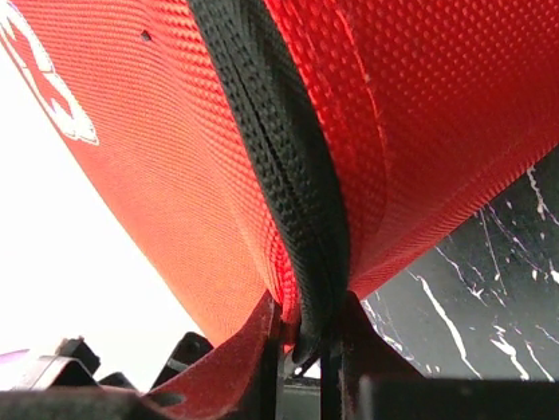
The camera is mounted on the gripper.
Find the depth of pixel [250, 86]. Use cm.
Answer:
7.4 centimeters
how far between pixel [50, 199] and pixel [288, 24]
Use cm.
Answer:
57.9 centimeters
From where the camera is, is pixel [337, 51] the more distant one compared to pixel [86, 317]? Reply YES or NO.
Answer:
NO
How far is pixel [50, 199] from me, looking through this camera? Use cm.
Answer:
59.3 centimeters
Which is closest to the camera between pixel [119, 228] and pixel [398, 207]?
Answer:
pixel [398, 207]
